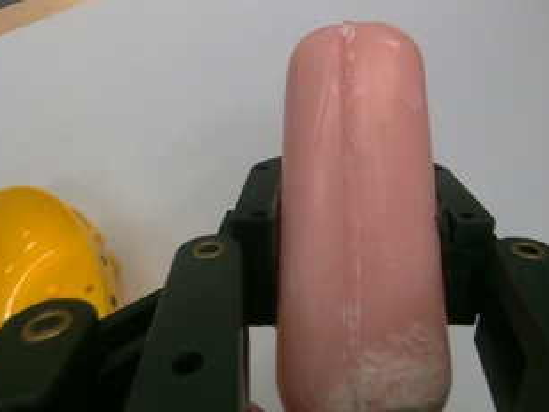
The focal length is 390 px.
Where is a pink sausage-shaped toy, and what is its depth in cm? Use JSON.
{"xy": [361, 325], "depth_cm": 7.0}
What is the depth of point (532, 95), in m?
0.295
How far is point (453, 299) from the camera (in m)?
0.085
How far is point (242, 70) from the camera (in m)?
0.299
